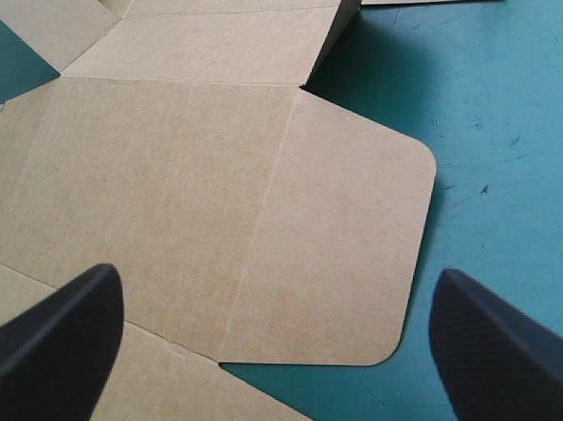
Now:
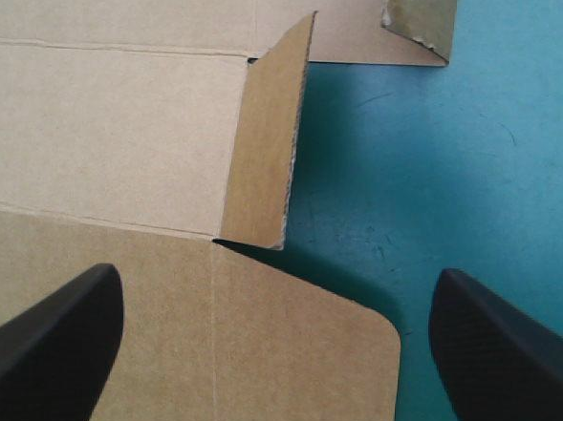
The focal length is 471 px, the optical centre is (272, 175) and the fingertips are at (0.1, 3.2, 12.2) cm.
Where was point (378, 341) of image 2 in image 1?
[414, 163]
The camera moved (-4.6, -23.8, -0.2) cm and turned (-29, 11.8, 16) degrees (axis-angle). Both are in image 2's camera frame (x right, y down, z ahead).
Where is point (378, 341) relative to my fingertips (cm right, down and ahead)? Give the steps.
Same point in image 1: (414, 163)
Lens distortion: small
Without the rotation = (414, 163) rotated by (29, -11.8, -16) degrees = (281, -126)
Shift in y = -126 - 341 = -467 px
Pixels from centre = -126 - 175 = -301 px
Depth = (focal length × move down - pixels from centre × move ahead) / shift = (471 × (-23.8) - (-301) × (-0.2)) / (-467) = (-11209.8 - 60.2) / (-467) = -11270 / (-467) = 24.1 cm
Right of the camera = (x - centre x) × depth / focal length = (378 - 272) × 24.1 / 471 = 5.4 cm
Down from the camera = (y - centre y) × depth / focal length = (341 - 175) × 24.1 / 471 = 8.5 cm
From the fingertips = (right, down, depth) - fingertips = (5.4, 8.5, 24.1) - (0.1, 3.2, 12.2) = (5.3, 5.3, 11.9) cm
Between the fingers? no
